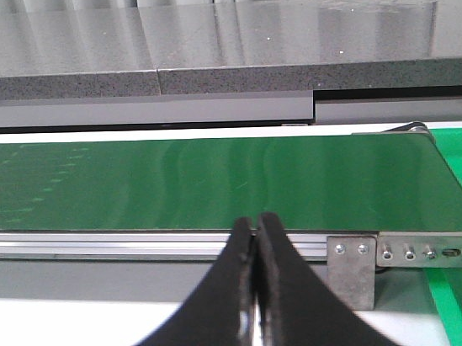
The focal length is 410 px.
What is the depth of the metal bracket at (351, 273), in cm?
28.5
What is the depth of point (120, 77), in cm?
59.6
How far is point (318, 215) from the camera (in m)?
0.306
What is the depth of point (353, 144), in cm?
40.1
